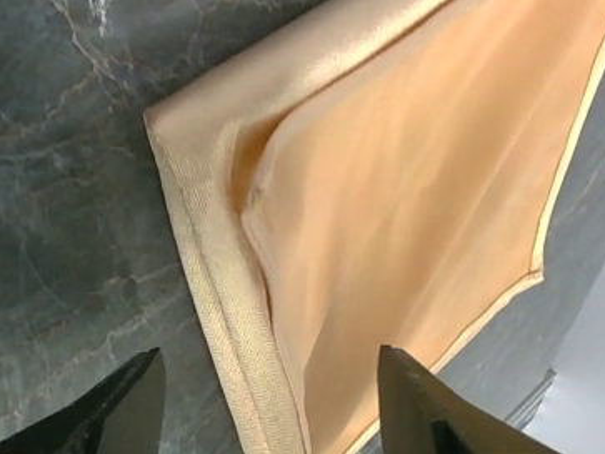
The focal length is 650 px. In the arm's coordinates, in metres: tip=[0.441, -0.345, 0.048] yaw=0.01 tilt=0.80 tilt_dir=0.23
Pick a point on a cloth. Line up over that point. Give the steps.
Cloth: pixel (364, 171)
Going straight down, the gripper lands at: (169, 288)
Gap right in the picture ≈ 0.070 m
Gap up in the picture ≈ 0.007 m
Picture right, in the arm's axes = (cos(yaw), sin(yaw)) = (cos(0.01), sin(0.01)) = (1.000, 0.010)
Picture up, in the arm's axes = (-sin(yaw), cos(yaw)) = (-0.010, 1.000)
Move = gap right × picture right + gap up × picture up = 0.070 × (1.000, 0.010) + 0.007 × (-0.010, 1.000) = (0.070, 0.008) m
New position = tip + move = (0.441, -0.345) + (0.070, 0.008) = (0.511, -0.337) m
Length of the move = √(0.070² + 0.008²) = 0.070 m
Lined up before moving (within 0.02 m)? 0.070 ≥ 0.02, so no
